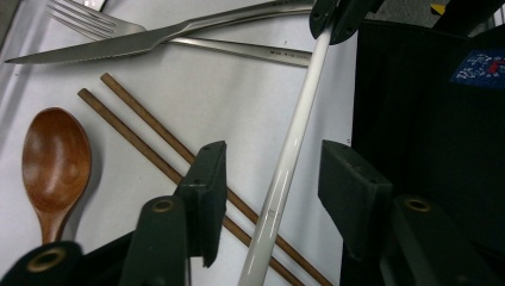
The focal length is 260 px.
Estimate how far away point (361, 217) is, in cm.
7.4
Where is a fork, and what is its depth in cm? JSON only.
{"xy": [97, 25], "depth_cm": 19.3}
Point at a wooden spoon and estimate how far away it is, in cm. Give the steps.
Pixel: (56, 153)
Opposite edges: (23, 175), (88, 175)
Apparent size = 88 - 23 = 65 px
Real size ≈ 3.8 cm
Depth = focal length * real size / apparent size = 260 * 3.8 / 65 = 15.2 cm
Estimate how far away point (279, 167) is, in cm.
9.9
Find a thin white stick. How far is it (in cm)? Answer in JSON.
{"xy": [255, 267], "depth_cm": 8.1}
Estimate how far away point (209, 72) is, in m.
0.195
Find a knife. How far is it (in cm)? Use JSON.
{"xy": [130, 44], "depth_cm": 18.5}
